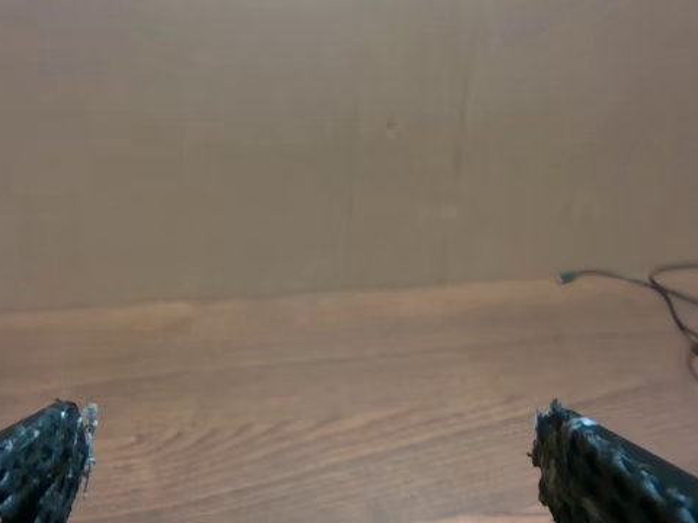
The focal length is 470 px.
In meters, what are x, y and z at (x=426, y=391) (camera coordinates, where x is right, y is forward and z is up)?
(0.078, 0.485, -0.132)

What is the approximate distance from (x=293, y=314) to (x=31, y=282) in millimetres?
344

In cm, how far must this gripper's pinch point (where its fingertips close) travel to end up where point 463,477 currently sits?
34.0

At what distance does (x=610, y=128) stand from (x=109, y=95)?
661 millimetres

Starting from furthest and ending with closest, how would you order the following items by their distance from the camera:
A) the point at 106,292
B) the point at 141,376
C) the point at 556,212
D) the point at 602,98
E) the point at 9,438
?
the point at 556,212 → the point at 602,98 → the point at 106,292 → the point at 141,376 → the point at 9,438

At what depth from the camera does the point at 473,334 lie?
1.913 feet

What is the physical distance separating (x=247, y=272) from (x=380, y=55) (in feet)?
1.072

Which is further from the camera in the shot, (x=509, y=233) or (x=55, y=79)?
(x=509, y=233)

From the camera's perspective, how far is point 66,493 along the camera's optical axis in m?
0.086

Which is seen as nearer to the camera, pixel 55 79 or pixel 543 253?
pixel 55 79

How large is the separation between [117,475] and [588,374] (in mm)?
473

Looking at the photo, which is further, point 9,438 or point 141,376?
point 141,376

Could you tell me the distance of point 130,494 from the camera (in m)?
0.353

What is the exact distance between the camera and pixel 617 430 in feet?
1.455

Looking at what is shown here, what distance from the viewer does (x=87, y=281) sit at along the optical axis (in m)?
0.602

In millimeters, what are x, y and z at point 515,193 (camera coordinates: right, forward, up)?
(238, 692, 97)

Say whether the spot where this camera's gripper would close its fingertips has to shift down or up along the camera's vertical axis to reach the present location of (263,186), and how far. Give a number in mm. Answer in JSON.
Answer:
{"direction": "up", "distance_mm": 131}

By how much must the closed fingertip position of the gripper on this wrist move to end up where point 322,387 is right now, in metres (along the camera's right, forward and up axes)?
(-0.021, 0.387, -0.095)

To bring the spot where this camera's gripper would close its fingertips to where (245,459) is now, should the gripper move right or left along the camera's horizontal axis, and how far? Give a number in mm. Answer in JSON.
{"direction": "left", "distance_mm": 81}

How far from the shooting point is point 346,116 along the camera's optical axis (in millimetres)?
595

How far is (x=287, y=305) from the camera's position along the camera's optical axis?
0.635 meters

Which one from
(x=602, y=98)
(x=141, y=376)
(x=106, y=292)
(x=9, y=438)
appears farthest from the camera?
(x=602, y=98)

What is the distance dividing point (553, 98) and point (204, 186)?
1.564 feet

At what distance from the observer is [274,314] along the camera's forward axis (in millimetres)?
609

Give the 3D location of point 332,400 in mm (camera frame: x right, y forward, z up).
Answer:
(-17, 467, -137)

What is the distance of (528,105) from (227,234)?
1.434ft

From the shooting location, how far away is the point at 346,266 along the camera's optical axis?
2.217 feet
